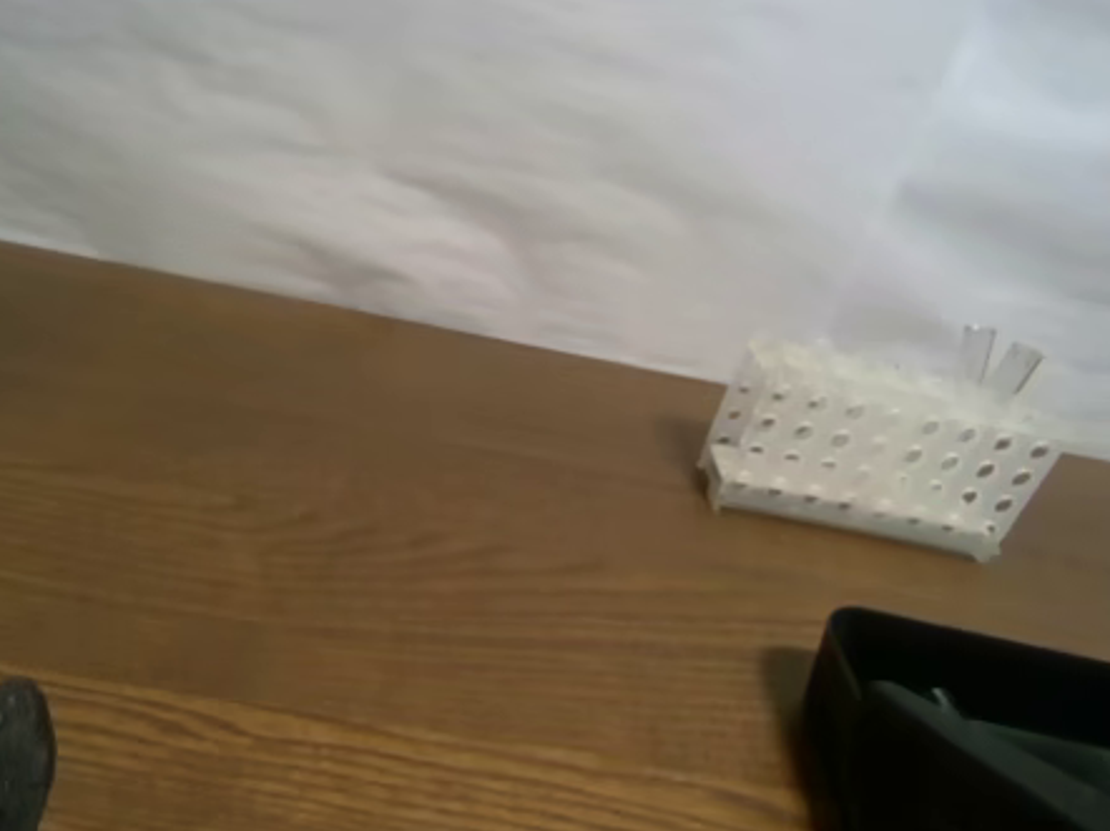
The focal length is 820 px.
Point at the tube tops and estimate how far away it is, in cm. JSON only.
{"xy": [1008, 367], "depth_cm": 62.8}
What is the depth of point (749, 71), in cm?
53.8
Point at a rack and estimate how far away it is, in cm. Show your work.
Pixel: (882, 448)
Opposite edges: (727, 394), (1058, 458)
Span in the image = sqrt((1058 - 727)**2 + (458 - 394)**2) = 337 px
Real span ~ 18.5 cm
Depth = focal length * real span / span in the image = 820 * 18.5 / 337 = 45.0 cm
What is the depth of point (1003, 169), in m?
0.560
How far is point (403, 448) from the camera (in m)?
0.478
